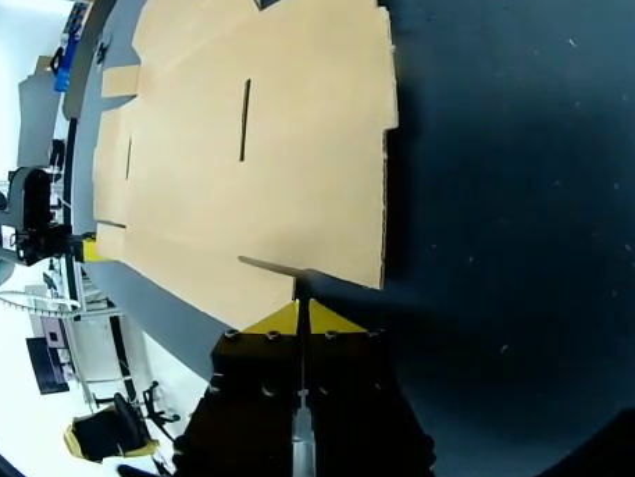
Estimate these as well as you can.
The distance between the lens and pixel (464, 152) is 80 millimetres.
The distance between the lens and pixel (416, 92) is 87 millimetres.
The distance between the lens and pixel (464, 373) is 84 millimetres.
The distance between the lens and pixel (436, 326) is 90 millimetres.
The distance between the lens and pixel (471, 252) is 82 millimetres.
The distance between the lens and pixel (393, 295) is 99 millimetres.
